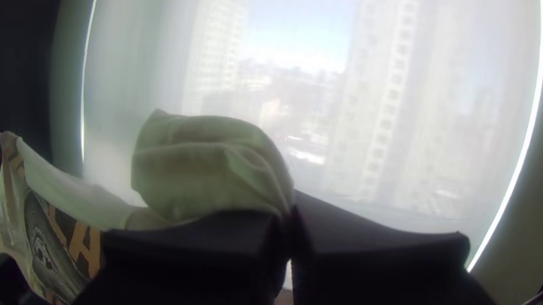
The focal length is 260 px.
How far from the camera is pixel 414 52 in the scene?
587 millimetres

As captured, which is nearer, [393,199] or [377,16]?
[377,16]

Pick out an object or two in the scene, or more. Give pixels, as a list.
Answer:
- bunched cloth (212, 167)

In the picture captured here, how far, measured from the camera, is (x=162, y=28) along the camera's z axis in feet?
2.710

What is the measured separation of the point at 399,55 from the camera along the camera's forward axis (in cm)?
60.4

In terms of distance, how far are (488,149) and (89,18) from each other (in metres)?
1.793

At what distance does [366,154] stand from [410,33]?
1.209ft

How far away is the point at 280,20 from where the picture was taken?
0.685m

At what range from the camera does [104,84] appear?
99.7 centimetres

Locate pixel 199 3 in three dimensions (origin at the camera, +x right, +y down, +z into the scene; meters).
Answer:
(-0.255, -0.502, 0.753)

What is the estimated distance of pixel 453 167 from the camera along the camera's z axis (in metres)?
0.623

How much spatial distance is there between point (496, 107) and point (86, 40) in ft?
5.759

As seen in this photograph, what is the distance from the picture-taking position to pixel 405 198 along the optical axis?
69.7 cm

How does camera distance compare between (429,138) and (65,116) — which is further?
(65,116)

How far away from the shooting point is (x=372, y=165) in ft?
2.322

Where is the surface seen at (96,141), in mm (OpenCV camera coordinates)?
(-898, -33, 1105)

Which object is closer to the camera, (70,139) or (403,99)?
(403,99)

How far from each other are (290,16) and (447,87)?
49.5cm
